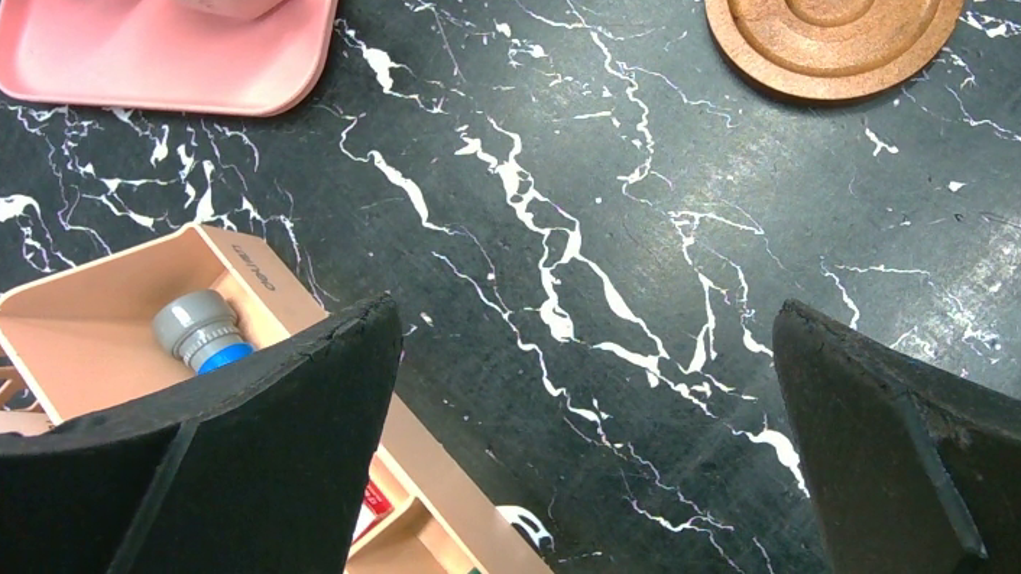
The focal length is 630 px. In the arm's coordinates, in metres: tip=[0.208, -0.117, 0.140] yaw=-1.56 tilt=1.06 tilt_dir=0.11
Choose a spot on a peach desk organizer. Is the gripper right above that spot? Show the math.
Peach desk organizer: at (71, 320)
Going straight down, the gripper lands at: (641, 323)
Error right in the image ≈ -0.237 m
Error up in the image ≈ 0.001 m
Image right, in the arm's axes = (cos(yaw), sin(yaw)) = (cos(-1.56), sin(-1.56)) = (0.011, -1.000)
Image up, in the arm's axes = (-sin(yaw), cos(yaw)) = (1.000, 0.011)
Move = error right · image right + error up · image up = -0.237 · (0.011, -1.000) + 0.001 · (1.000, 0.011) = (-0.002, 0.237) m
New position = tip + move = (0.208, -0.117) + (-0.002, 0.237) = (0.206, 0.120) m
Length of the move = √((-0.002)² + 0.237²) = 0.237 m
Lined up (within 0.02 m)? 0.237 ≥ 0.02, so no
